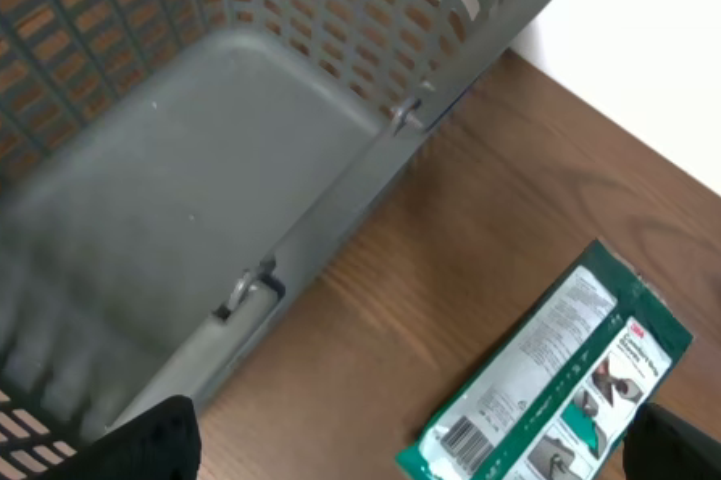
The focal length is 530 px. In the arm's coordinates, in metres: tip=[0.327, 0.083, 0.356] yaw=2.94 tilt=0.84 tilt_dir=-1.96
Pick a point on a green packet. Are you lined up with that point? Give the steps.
Green packet: pixel (502, 463)
Where the gripper would land if lowered straight down: (321, 439)
Offset right in the image ≈ 0.143 m
Offset up in the image ≈ -0.016 m
Image right, in the arm's axes = (cos(yaw), sin(yaw)) = (cos(2.94), sin(2.94)) = (-0.980, 0.200)
Image up, in the arm's axes = (-sin(yaw), cos(yaw)) = (-0.200, -0.980)
Move = offset right × image right + offset up × image up = 0.143 × (-0.980, 0.200) + (-0.016) × (-0.200, -0.980) = (-0.137, 0.044) m
Target = tip + move = (0.327, 0.083) + (-0.137, 0.044) = (0.190, 0.127) m
Distance to move = √((-0.137)² + 0.044²) = 0.144 m
Lined up (within 0.02 m)? 0.144 ≥ 0.02, so no
